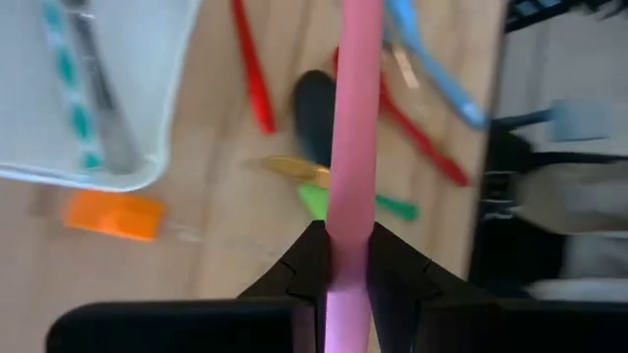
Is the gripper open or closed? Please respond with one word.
Closed

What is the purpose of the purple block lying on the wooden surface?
The block is orange, not purple; its purpose is unclear.

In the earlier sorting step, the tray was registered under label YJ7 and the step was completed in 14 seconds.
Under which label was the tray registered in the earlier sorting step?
The tray was registered under label YJ7.

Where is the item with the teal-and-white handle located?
The item with the teal-and-white handle is in the white tray.

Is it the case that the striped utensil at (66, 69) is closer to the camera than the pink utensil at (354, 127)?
no

